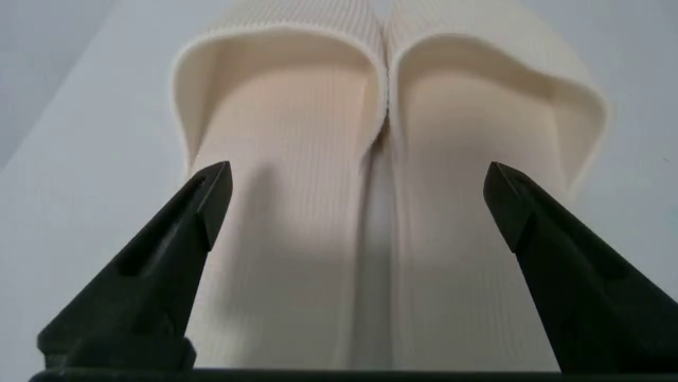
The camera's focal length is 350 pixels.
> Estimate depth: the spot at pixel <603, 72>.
roughly 0.211m
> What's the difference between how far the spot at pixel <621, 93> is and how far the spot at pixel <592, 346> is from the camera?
roughly 0.133m
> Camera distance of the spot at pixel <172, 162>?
roughly 0.177m
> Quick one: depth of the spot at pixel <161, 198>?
roughly 0.165m
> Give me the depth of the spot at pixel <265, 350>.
roughly 0.126m
